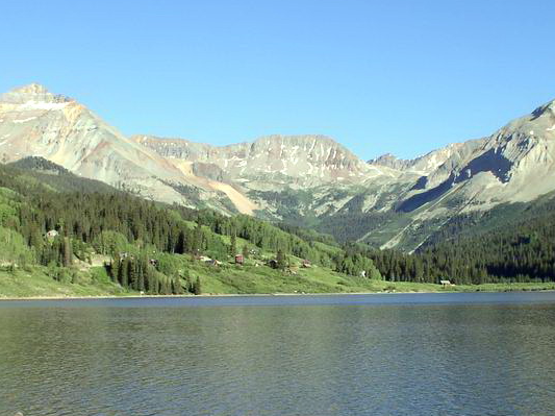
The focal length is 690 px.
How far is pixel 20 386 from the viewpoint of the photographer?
5465cm

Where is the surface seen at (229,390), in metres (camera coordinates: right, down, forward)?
(-3.67, 14.09, 52.12)

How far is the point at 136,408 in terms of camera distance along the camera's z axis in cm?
4560

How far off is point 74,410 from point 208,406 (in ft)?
28.8

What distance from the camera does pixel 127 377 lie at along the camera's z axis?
58624 mm

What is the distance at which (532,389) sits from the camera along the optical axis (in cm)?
4967

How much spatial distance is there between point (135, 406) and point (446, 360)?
34525 mm

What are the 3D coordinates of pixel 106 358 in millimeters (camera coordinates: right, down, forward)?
(-17906, 15883, 71822)

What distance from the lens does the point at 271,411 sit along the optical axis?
44.2m

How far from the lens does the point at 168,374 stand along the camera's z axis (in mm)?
59963

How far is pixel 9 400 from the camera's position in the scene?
159ft

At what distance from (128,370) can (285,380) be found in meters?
15.7

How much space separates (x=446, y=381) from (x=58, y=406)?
29.7m

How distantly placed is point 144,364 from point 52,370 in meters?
8.73

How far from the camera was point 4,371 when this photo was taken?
6234 centimetres

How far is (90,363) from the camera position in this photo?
222 ft

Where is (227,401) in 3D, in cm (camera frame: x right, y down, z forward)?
(-350, 1368, 4757)
